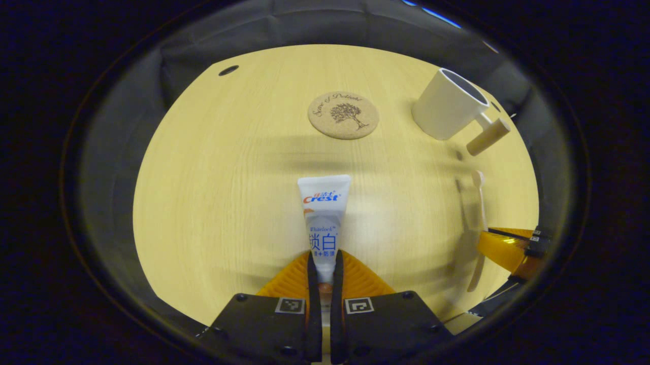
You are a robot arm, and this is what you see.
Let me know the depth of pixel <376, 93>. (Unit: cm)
~23.3 centimetres

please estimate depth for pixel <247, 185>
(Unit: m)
~0.176 metres

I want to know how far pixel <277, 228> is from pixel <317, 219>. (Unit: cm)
~6.5 centimetres

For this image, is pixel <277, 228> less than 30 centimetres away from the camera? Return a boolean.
true

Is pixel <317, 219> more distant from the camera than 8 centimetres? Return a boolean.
true

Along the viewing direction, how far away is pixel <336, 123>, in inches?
~7.9 inches

